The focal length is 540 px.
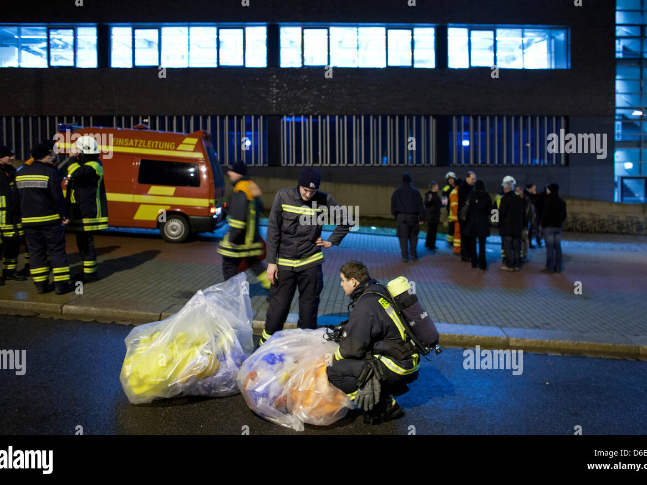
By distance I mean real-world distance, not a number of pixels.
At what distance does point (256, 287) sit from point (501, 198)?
5489 millimetres

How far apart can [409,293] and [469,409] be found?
120 cm

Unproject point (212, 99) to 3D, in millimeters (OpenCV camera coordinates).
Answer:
(-4451, -5744, 21816)

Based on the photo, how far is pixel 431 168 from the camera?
72.4 ft

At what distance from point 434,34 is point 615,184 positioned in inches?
414

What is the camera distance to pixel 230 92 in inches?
861

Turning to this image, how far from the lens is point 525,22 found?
22209 millimetres

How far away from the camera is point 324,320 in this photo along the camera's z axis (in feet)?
22.5

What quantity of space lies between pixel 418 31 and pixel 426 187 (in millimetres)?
6500

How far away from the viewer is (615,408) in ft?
15.0

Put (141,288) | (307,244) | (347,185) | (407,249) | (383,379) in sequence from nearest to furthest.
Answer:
(383,379), (307,244), (141,288), (407,249), (347,185)

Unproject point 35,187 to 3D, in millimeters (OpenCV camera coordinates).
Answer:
(-3954, -752, 7477)

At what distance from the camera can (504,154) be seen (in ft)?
73.6

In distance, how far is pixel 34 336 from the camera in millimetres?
6161

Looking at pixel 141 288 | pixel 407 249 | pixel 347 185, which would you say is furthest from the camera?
pixel 347 185

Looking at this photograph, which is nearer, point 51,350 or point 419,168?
point 51,350

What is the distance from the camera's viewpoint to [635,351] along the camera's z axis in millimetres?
6266

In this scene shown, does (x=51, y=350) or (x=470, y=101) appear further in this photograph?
(x=470, y=101)

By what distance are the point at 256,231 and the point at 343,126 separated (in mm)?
16047

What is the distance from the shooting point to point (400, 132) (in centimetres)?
2237

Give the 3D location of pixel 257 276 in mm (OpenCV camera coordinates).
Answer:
(-874, 449, 7193)

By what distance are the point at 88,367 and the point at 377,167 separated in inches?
705
